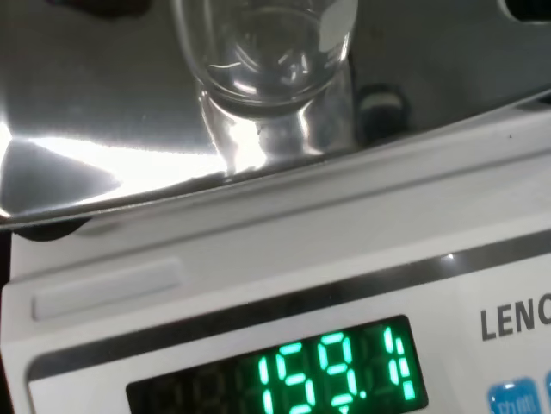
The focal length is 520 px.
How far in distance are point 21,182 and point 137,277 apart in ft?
0.134

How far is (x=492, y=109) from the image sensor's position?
0.492ft

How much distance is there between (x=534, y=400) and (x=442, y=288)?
0.038 m

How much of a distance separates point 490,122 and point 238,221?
8.2cm

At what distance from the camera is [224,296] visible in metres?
0.144

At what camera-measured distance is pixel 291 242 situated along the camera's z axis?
149 millimetres

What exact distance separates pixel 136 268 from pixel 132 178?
25mm

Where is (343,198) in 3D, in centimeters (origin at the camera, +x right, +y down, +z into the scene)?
(1.9, -0.3, 15.4)

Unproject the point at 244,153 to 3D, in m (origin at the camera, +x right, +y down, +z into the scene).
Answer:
(-0.010, -0.015, 0.148)

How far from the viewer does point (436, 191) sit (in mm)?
153

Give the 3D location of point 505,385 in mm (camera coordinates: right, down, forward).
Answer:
(61, 48, 143)

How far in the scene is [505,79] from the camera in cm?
15.2

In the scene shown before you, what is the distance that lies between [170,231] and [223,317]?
3.0 cm

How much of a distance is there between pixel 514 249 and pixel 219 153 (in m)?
0.086

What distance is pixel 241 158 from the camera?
0.148 m

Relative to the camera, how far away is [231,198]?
0.156 m

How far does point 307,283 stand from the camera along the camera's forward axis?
0.475 ft

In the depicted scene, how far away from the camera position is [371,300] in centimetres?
14.3
